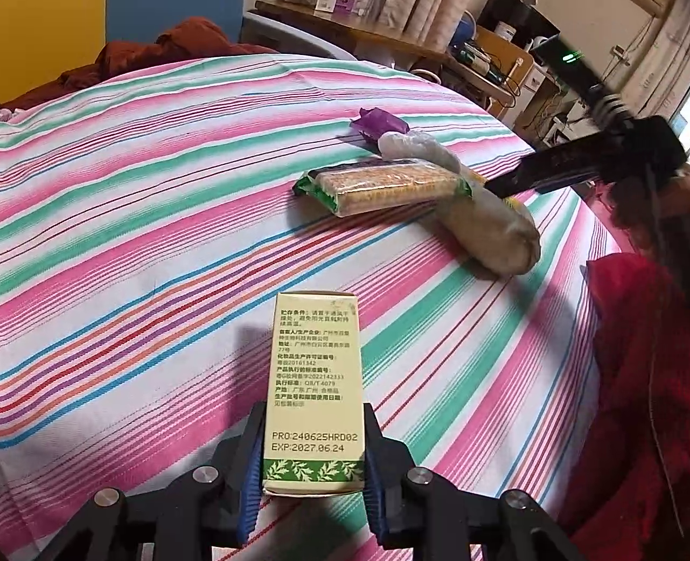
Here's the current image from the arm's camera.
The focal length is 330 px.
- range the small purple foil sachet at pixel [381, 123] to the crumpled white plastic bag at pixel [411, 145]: 5.1 centimeters
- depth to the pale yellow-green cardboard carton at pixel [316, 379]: 10.2 centimeters
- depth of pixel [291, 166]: 23.2 centimeters
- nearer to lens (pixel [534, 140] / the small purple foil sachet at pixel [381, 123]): The small purple foil sachet at pixel [381, 123]
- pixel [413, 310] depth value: 18.1 centimeters
